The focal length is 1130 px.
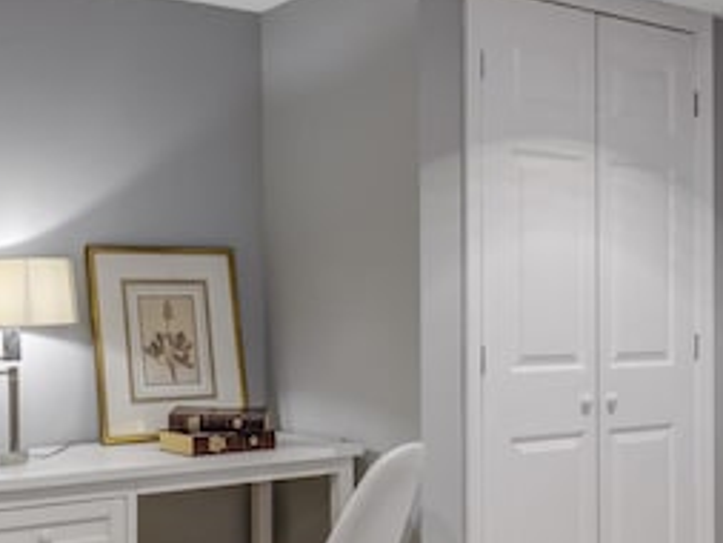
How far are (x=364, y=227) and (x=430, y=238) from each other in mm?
280

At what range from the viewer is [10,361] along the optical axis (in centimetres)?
322

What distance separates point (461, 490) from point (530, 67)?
4.33ft

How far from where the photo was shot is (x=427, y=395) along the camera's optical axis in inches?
129

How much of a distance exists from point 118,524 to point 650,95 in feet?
7.43

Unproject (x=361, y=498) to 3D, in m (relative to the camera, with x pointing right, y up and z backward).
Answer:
(0.00, -0.56, -2.77)

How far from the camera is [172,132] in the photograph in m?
3.80

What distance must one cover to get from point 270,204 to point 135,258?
1.77 feet

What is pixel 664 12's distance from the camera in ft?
13.0

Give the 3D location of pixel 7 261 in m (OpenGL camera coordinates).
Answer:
(-0.98, 0.03, -3.09)

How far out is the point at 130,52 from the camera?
12.2ft

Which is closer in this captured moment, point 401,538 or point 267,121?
point 401,538

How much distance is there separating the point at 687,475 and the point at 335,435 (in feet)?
4.26

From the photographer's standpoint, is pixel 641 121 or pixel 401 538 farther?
pixel 641 121

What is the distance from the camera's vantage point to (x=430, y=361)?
3283 millimetres

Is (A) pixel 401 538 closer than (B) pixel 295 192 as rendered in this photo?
Yes

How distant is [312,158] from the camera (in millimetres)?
3746

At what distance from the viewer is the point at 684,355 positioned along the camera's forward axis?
400cm

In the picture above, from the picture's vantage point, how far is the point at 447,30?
3.37 metres

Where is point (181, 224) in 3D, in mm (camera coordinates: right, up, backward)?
(-608, 157, -3807)

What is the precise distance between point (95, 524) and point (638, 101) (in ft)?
7.38
